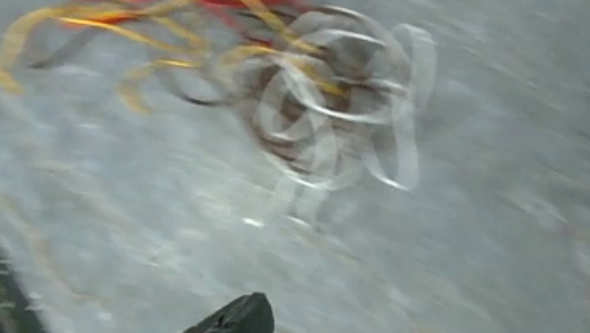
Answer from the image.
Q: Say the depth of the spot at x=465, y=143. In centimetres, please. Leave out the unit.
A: 32.4
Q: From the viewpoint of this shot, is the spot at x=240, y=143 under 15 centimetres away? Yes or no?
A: No
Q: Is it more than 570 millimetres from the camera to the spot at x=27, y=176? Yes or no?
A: No
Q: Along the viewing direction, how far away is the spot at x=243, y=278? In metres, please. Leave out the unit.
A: 0.354
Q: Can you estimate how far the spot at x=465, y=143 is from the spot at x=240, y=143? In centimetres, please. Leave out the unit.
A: 11.4
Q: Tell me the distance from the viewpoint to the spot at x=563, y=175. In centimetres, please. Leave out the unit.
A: 30.7
